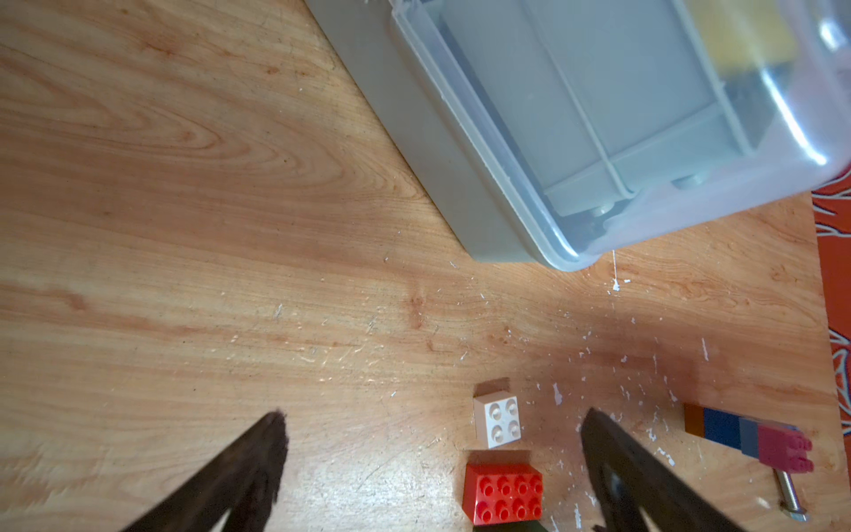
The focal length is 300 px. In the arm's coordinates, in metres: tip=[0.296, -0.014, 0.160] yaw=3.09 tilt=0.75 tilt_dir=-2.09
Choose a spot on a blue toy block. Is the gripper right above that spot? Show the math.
Blue toy block: pixel (719, 422)
Where the gripper would land: (357, 363)
Gap right in the image ≈ 0.379 m
Gap up in the image ≈ -0.075 m
Image right, in the arm's axes = (cos(yaw), sin(yaw)) = (cos(3.09), sin(3.09)) = (-0.999, 0.052)
Image up, in the arm's axes = (-sin(yaw), cos(yaw)) = (-0.052, -0.999)
Move = gap right × image right + gap up × image up = 0.379 × (-0.999, 0.052) + (-0.075) × (-0.052, -0.999) = (-0.375, 0.095) m
New position = tip + move = (0.296, -0.014) + (-0.375, 0.095) = (-0.079, 0.081) m
Distance to move = √((-0.375)² + 0.095²) = 0.387 m
Lined up (within 0.02 m)? 0.387 ≥ 0.02, so no
